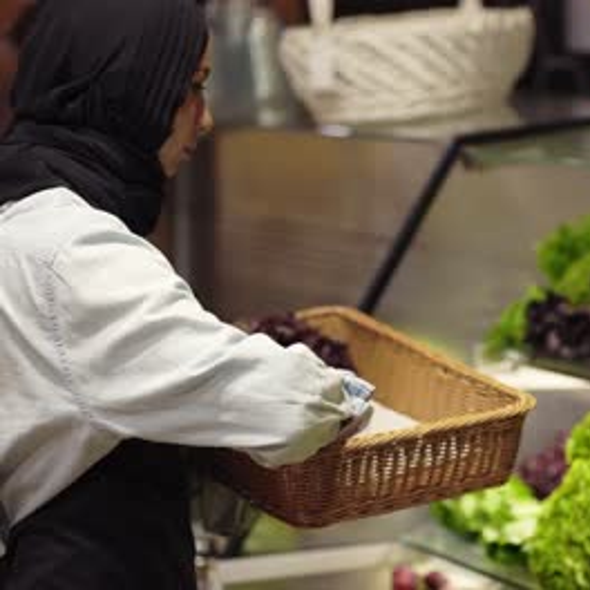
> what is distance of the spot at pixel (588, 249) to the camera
339 cm
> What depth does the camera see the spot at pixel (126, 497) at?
261 cm
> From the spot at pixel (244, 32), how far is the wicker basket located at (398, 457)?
177 cm
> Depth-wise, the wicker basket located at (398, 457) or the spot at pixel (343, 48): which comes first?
the wicker basket located at (398, 457)
